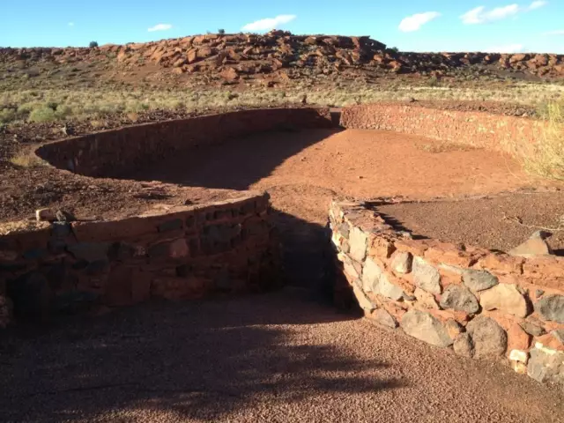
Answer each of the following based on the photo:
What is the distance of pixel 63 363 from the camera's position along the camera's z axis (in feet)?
12.8

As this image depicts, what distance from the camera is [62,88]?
124ft

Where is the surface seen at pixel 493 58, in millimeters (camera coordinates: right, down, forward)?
(24949, -18074, 65438)

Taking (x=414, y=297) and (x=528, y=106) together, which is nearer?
(x=414, y=297)

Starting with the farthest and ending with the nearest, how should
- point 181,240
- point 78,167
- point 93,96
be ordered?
point 93,96
point 78,167
point 181,240

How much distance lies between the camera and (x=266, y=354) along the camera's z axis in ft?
13.6

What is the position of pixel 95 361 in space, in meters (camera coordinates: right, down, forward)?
(-1.33, 1.07, 3.94)

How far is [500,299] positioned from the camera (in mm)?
4066

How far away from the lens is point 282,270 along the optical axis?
7453 millimetres

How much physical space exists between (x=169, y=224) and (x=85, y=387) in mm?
2278

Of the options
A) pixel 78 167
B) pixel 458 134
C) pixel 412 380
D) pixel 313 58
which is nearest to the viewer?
pixel 412 380

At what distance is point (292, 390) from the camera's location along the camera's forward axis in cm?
365

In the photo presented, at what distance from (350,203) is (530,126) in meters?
9.62

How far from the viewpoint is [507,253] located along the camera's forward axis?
4395 millimetres

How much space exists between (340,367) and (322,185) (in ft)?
31.3

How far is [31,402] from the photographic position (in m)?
3.40

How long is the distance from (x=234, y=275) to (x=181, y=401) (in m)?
2.98

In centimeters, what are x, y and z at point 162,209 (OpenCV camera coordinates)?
(-128, -2, 594)

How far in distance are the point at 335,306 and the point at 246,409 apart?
2.69 meters

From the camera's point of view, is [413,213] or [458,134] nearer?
[413,213]

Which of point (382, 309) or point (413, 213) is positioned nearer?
point (382, 309)

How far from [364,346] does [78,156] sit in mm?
9593

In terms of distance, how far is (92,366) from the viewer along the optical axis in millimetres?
3869
